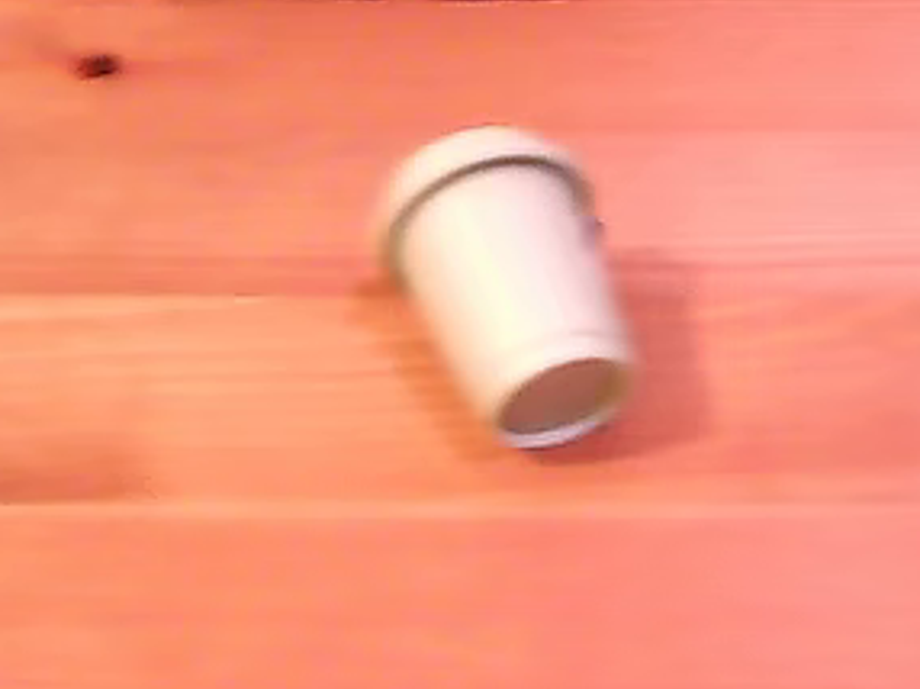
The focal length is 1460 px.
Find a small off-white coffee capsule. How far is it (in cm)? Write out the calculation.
Position in the image: (506, 284)
Opposite edges: (459, 134), (552, 446)
Size in pixels = sqrt((552 - 459)**2 + (446 - 134)**2) = 326 px
Real size ~ 5.0 cm
Distance = focal length * real size / size in pixels = 1460 * 5.0 / 326 = 22.4 cm
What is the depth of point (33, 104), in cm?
29.4
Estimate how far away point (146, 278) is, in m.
0.26
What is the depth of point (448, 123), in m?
0.29
